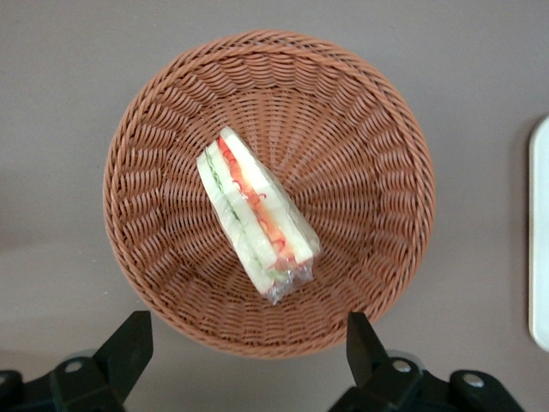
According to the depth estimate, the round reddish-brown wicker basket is 12.4 in from the camera.
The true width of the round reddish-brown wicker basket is 11.3 in.
